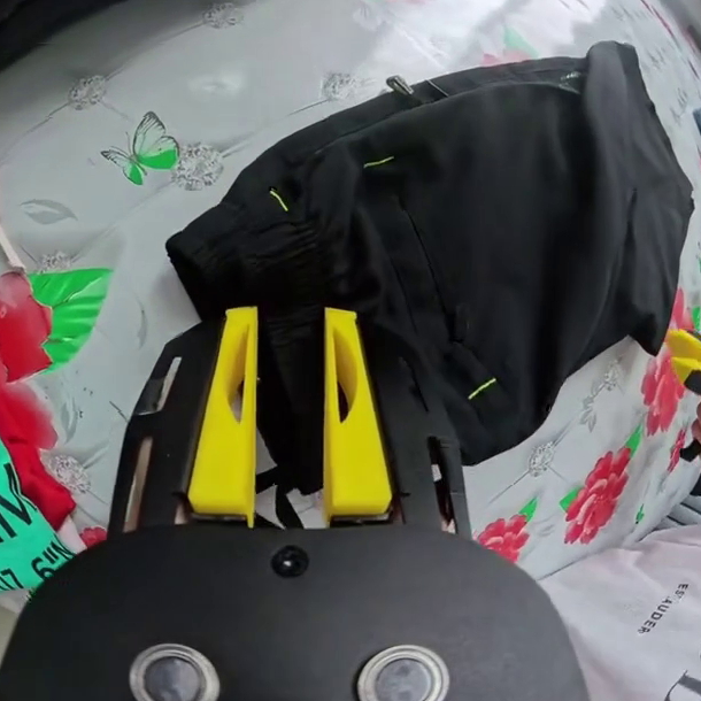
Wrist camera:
Input: How far back from the lens is the flowered bed cover located at (260,48) in cm? Tell me briefly.
Output: Looks like 14.2 centimeters.
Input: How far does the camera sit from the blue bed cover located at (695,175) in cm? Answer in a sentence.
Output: The camera can't see the blue bed cover from here.
